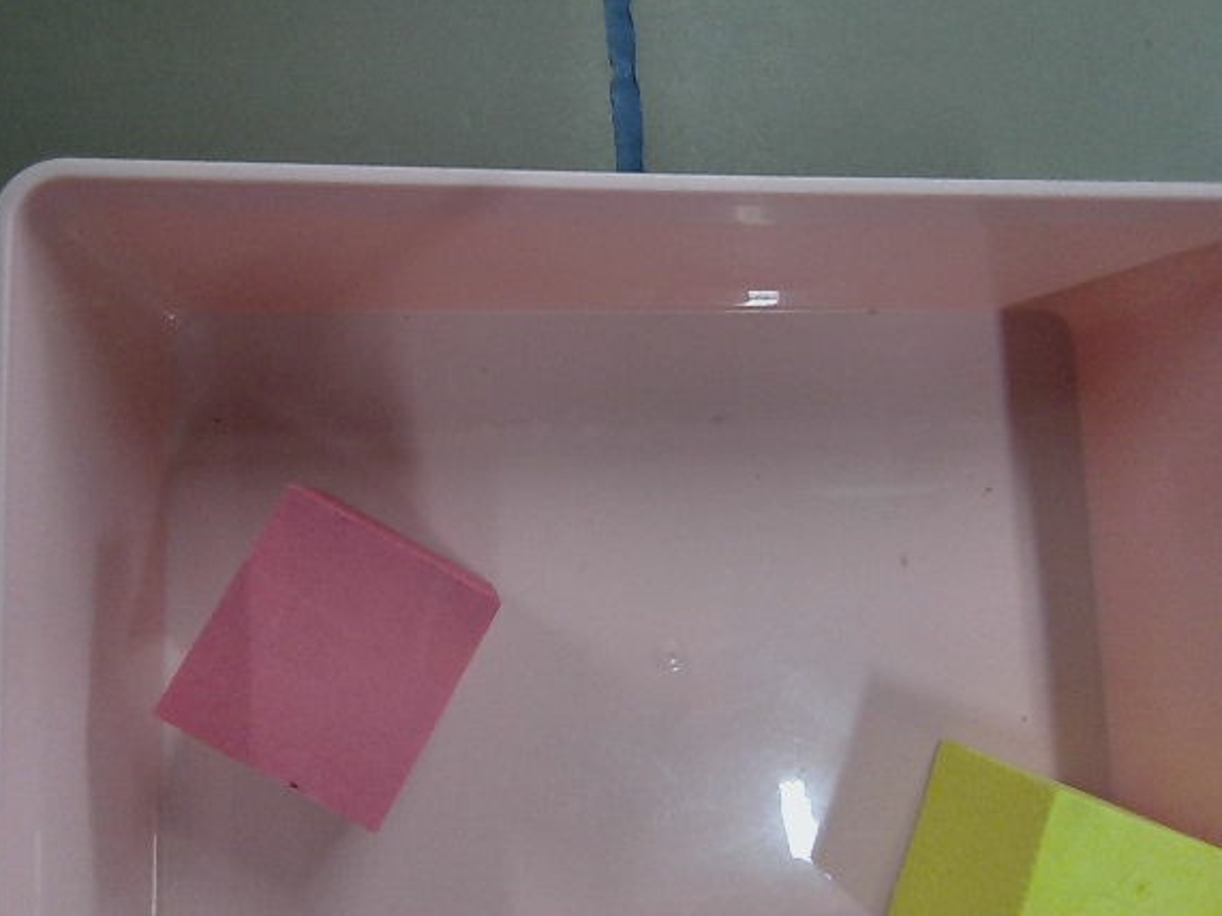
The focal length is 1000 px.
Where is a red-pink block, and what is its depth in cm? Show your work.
Pixel: (322, 670)
Opposite edges: (266, 772), (395, 533)
Size in the image = sqrt((395 - 266)**2 + (772 - 533)**2) = 272 px
Real size ~ 6.4 cm
Depth = focal length * real size / size in the image = 1000 * 6.4 / 272 = 23.5 cm
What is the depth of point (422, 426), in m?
0.31
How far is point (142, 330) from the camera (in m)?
0.28
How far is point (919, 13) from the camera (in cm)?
36.0
